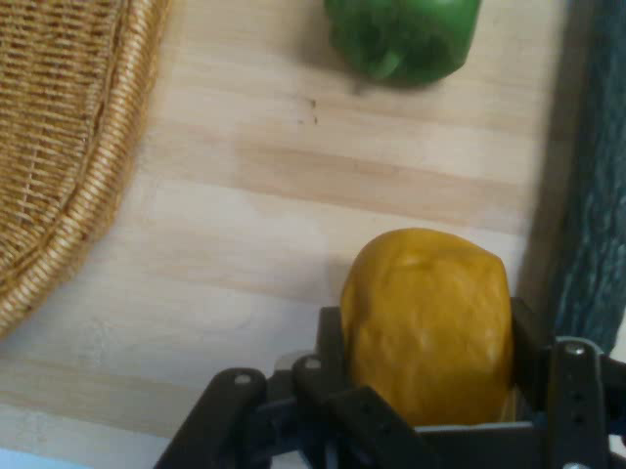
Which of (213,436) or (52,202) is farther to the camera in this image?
(52,202)

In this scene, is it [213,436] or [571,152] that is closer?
[213,436]

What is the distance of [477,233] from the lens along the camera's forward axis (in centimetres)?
27.7

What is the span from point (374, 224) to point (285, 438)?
0.16 meters

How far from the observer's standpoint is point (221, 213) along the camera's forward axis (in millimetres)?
284

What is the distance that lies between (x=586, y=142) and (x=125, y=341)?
8.98 inches

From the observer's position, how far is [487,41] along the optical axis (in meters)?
0.29

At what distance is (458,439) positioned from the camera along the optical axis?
10.8cm

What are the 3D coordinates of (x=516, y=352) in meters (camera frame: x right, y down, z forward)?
(0.054, 0.032, 0.160)

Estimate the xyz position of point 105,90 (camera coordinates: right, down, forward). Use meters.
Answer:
(-0.098, -0.068, 0.280)

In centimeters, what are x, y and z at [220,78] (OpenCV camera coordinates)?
(-4.6, -7.7, 29.2)

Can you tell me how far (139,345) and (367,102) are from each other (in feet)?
0.52

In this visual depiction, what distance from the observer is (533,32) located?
28.8cm

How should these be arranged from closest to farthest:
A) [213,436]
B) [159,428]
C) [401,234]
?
[213,436] → [401,234] → [159,428]

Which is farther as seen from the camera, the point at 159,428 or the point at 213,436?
the point at 159,428

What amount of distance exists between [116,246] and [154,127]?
61 millimetres

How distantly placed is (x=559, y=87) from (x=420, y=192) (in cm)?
8.4

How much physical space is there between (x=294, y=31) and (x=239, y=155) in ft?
0.22

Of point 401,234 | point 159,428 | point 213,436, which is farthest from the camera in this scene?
point 159,428

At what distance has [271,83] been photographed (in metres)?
0.29

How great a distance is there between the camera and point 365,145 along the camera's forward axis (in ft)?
0.93

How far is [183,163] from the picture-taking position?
288 millimetres

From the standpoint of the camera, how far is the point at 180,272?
0.922ft
